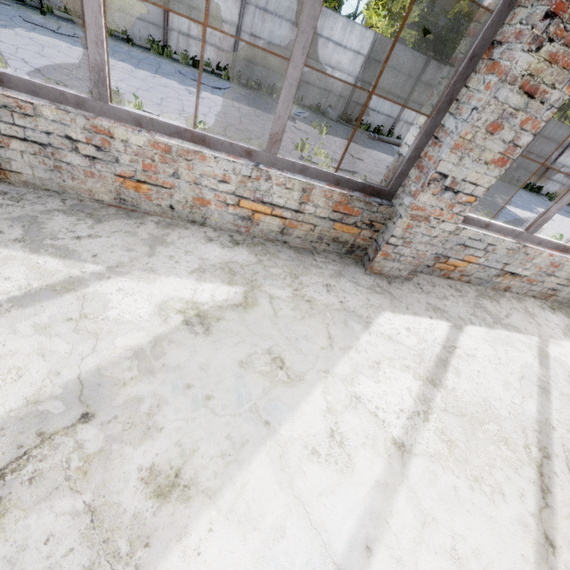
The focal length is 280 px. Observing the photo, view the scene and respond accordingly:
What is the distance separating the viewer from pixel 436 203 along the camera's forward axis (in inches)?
102

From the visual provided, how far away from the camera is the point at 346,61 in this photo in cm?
1383

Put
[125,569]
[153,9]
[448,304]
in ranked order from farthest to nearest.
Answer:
[153,9] → [448,304] → [125,569]

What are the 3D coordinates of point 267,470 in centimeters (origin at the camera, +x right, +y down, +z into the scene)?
(-9, 96, 148)

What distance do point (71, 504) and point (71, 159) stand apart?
2.32 meters

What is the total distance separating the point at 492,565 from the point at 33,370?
260 centimetres

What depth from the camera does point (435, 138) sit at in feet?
8.01

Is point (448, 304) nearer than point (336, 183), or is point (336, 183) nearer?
point (336, 183)

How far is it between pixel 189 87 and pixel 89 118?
1042cm

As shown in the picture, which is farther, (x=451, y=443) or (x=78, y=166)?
(x=78, y=166)

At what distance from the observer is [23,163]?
223 centimetres

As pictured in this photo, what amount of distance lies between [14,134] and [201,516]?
2.80 m

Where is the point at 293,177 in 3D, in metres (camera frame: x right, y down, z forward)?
(0.07, -0.95, 2.52)

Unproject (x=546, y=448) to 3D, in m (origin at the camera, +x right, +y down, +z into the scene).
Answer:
(2.00, 1.25, 2.19)

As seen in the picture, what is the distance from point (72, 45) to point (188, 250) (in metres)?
12.0

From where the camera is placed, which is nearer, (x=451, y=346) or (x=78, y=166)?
(x=78, y=166)

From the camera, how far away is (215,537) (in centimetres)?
123

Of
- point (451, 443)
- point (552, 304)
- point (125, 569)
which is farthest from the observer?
point (552, 304)

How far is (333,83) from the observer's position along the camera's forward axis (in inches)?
568

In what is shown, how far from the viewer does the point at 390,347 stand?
2.42 metres

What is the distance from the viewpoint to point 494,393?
243 cm

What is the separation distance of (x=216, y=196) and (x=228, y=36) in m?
14.7

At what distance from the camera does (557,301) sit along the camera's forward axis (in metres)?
4.19
